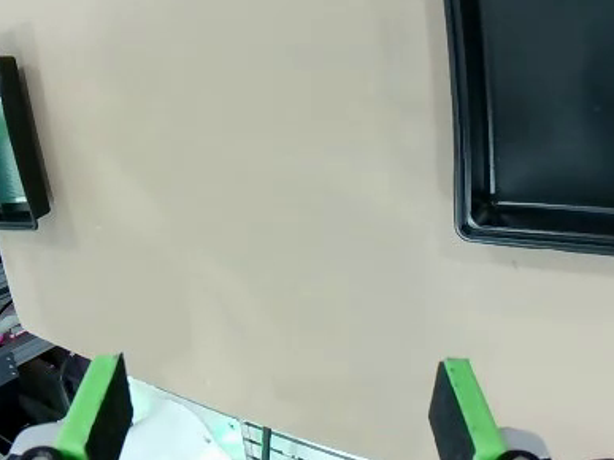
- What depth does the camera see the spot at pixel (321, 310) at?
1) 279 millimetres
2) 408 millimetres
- 2) 408 millimetres
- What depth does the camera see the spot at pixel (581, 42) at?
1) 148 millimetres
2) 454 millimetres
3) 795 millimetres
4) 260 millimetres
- 4) 260 millimetres
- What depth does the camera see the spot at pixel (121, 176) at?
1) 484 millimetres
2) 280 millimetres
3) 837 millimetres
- 1) 484 millimetres
